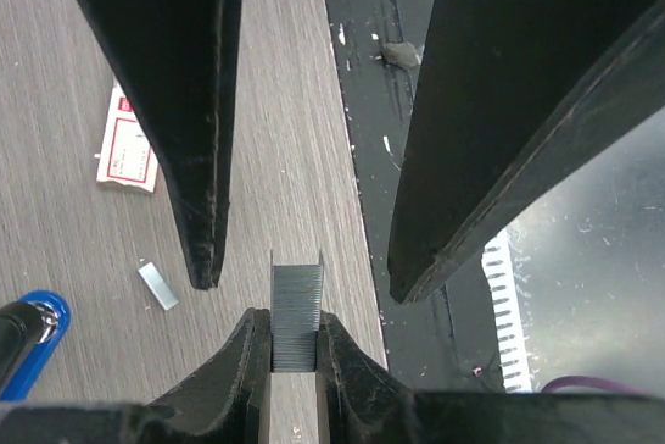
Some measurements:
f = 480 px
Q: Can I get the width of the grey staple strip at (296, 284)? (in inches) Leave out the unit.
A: 0.5
